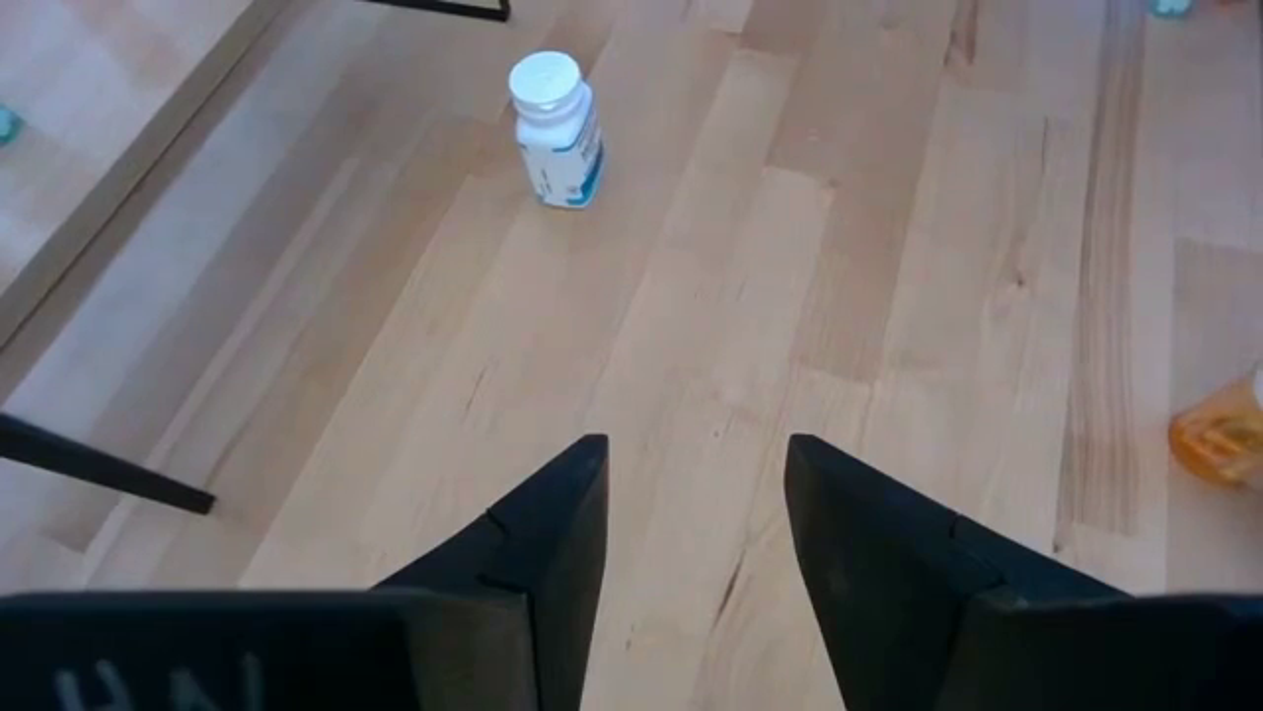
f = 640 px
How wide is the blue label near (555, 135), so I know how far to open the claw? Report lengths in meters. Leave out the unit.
0.050

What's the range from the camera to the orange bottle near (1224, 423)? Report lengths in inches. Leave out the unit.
11.1

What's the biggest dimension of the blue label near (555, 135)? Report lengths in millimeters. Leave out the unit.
90

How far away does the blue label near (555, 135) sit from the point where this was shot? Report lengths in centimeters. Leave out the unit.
35.4

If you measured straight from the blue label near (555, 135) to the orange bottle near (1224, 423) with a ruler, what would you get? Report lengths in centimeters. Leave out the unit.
35.2

